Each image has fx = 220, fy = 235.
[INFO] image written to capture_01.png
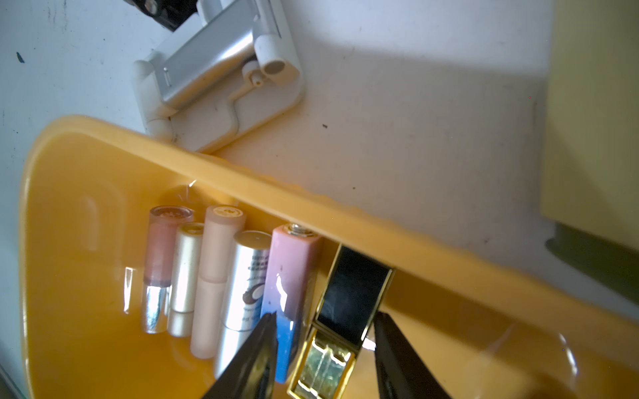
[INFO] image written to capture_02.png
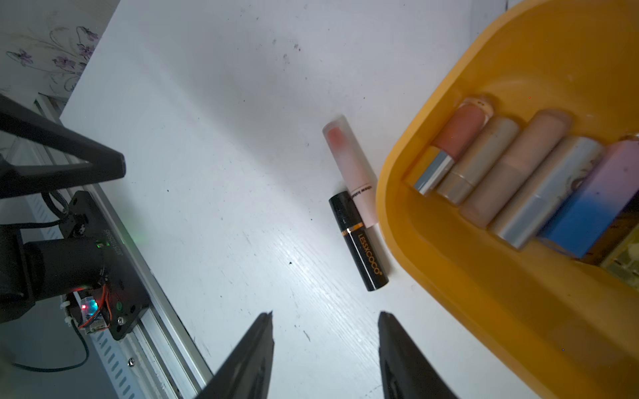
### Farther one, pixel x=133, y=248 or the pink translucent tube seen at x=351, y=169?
It would be pixel x=133, y=248.

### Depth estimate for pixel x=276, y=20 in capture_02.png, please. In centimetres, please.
That's 23.7cm.

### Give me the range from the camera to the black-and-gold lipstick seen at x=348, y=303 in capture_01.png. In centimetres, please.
That's 9.4cm.

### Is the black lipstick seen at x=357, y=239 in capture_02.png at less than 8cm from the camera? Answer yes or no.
no

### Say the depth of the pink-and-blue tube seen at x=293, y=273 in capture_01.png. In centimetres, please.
Estimated at 10.1cm.

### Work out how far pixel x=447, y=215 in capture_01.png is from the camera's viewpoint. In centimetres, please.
Roughly 9.5cm.

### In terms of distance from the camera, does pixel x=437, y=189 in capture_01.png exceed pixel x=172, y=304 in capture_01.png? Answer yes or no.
no

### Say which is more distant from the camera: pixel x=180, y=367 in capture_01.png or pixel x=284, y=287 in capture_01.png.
It would be pixel x=180, y=367 in capture_01.png.

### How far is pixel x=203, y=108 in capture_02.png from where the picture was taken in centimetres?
It's roughly 26.4cm from the lens.

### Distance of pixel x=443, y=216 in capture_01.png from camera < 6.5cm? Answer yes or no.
no

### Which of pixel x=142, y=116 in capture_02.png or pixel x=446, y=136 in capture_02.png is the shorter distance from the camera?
Pixel x=446, y=136 in capture_02.png, I think.

